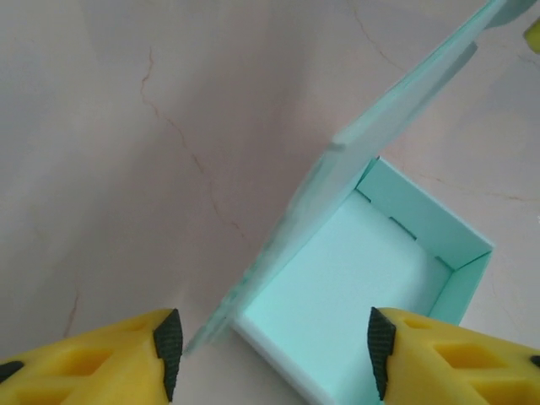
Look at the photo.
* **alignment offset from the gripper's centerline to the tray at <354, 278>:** right: 5.8 centimeters and down: 7.9 centimeters
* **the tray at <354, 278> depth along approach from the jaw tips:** 12.0 centimeters
